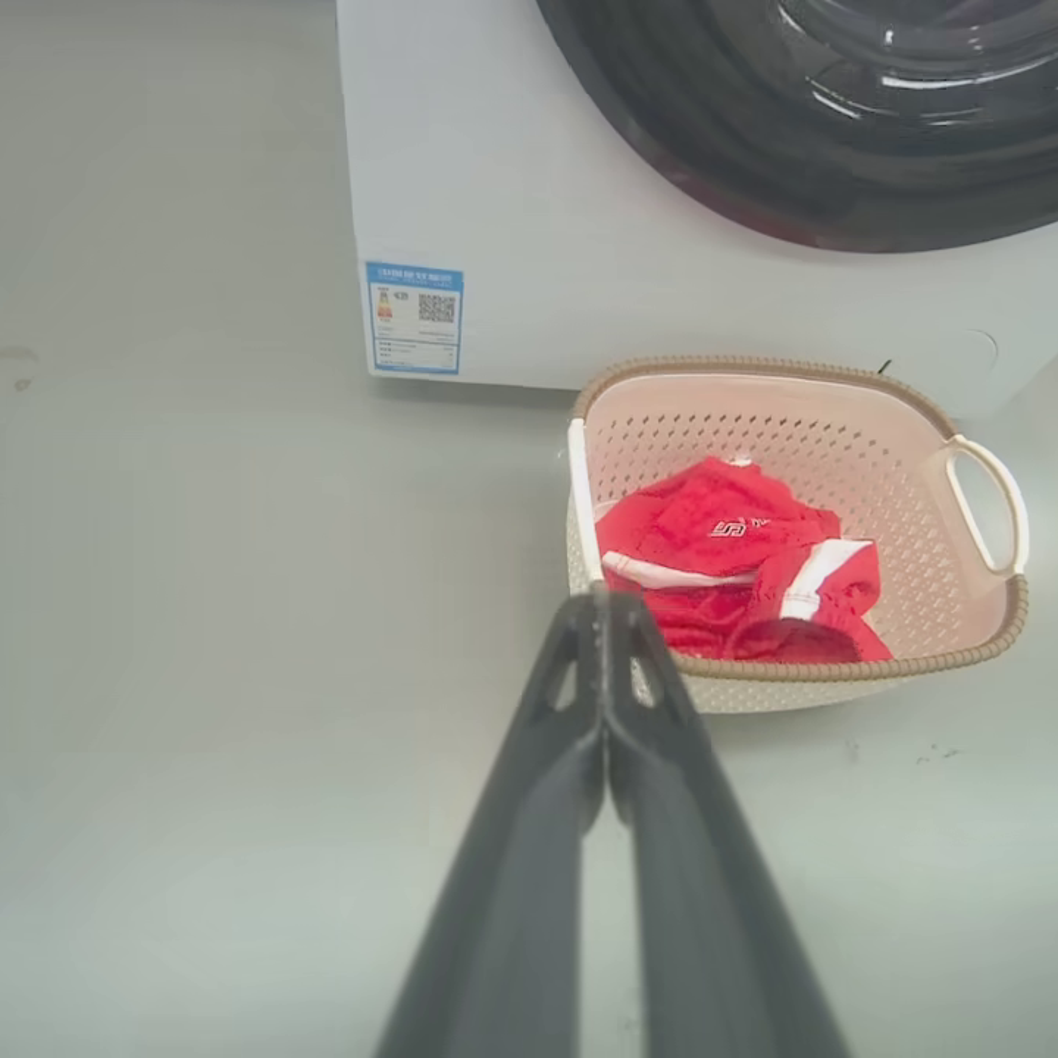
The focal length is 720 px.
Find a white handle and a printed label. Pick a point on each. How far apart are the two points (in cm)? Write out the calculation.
White handle: at (966, 445), depth ≈ 50.8 cm
Printed label: at (412, 291), depth ≈ 50.7 cm
Offset across the image ≈ 40.7 cm
Depth offset = 50.8 - 50.7 = 0.1 cm
Distance = sqrt(offset across the image^2 + depth offset^2) = sqrt(40.7^2 + 0.1^2) = 40.7 cm
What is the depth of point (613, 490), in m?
0.58
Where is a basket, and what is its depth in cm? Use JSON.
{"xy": [835, 428], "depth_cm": 56.2}
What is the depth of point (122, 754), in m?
0.44
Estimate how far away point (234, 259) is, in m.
0.64
